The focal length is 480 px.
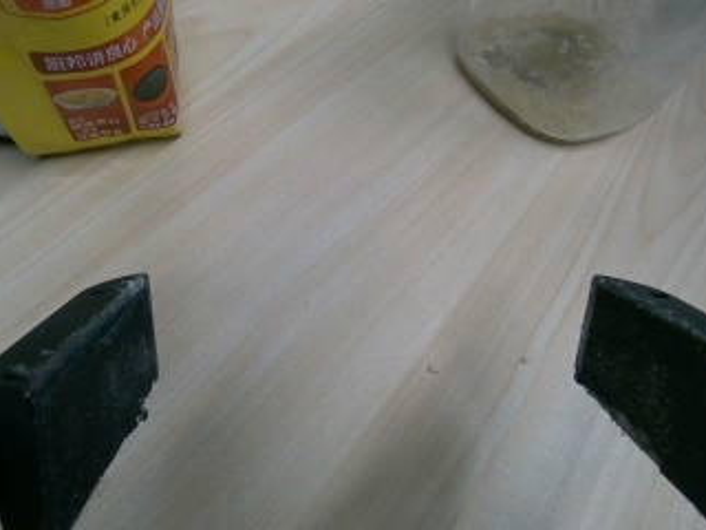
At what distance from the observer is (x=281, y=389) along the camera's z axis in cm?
12.0

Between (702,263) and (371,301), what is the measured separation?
0.370 ft

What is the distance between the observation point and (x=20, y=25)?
0.096 meters

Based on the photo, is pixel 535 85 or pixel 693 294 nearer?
pixel 693 294

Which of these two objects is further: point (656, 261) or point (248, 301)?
point (656, 261)

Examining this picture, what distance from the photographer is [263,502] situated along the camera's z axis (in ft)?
0.348

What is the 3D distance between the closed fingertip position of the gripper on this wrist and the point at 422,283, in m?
0.033

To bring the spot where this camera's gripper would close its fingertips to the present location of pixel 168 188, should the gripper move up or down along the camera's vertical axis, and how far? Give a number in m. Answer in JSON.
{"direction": "up", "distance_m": 0.031}

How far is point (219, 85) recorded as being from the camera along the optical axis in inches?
6.85

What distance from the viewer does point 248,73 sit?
7.07 inches

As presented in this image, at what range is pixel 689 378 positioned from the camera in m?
0.071

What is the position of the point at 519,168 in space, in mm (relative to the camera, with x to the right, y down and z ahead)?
(59, -34, 173)

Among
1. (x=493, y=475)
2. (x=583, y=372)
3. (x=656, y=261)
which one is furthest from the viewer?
(x=656, y=261)

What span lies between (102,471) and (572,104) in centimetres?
19.8

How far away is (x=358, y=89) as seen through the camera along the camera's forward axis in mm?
183

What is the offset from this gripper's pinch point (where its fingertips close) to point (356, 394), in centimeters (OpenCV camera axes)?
(-0.2, 2.5, 0.8)

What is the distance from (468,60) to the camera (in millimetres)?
196

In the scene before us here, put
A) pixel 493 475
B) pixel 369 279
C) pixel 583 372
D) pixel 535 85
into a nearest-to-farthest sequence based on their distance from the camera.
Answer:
1. pixel 583 372
2. pixel 493 475
3. pixel 369 279
4. pixel 535 85

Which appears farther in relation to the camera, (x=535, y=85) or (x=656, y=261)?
(x=535, y=85)

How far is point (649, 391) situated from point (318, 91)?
14.6 cm

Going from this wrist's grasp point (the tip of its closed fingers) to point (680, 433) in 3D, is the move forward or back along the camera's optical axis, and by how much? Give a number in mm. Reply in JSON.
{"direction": "back", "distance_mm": 41}

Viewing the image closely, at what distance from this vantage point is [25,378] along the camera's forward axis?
0.180ft

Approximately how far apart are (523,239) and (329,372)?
0.255 ft

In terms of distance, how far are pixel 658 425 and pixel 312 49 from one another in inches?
6.81

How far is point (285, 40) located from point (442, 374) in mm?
146

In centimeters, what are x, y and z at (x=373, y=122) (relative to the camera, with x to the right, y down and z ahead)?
(0.7, -5.2, 17.5)

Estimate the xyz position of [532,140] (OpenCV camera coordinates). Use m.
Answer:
(0.067, -0.046, 0.182)
